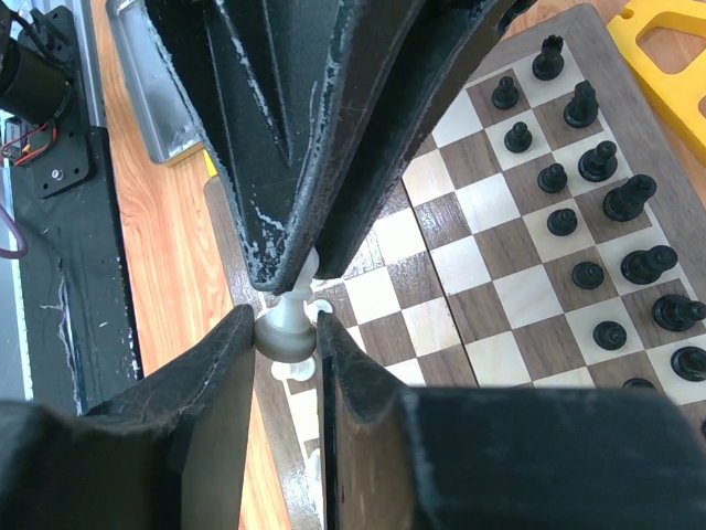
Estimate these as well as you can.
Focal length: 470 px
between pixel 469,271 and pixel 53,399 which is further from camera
Pixel 53,399 is the more distant one.
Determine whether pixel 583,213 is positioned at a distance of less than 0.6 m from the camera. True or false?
True.
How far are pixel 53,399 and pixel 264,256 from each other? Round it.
Best guess: 0.39 m.
